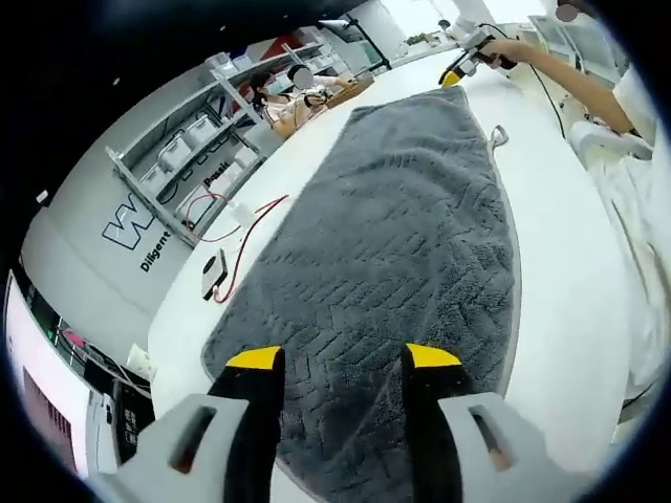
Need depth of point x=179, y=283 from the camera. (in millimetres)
661 mm
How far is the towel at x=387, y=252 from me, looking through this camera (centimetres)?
19.2 cm
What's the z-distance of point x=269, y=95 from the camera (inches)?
50.4 in
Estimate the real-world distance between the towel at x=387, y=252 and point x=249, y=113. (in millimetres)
2621 mm
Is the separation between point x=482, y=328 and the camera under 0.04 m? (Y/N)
N
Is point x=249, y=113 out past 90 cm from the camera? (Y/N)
Y
